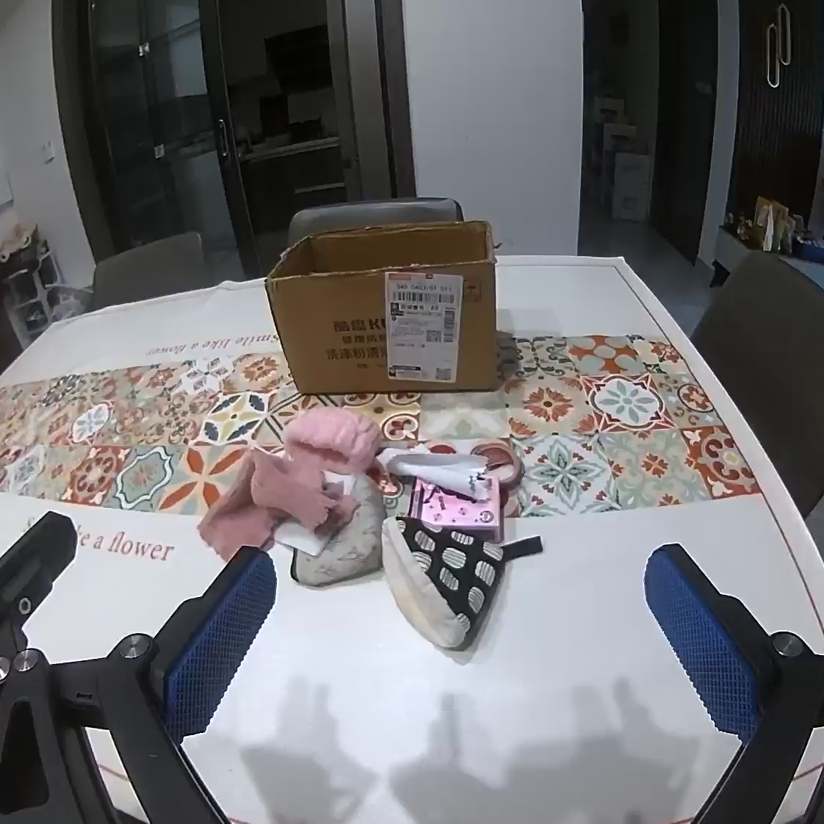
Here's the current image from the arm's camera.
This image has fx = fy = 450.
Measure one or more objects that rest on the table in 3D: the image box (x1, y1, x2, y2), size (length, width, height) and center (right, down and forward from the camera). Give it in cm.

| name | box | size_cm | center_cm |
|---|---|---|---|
| gray fabric pouch | [291, 474, 386, 587] | [9.7, 6.0, 3.0] | [-4.9, 10.2, 34.3] |

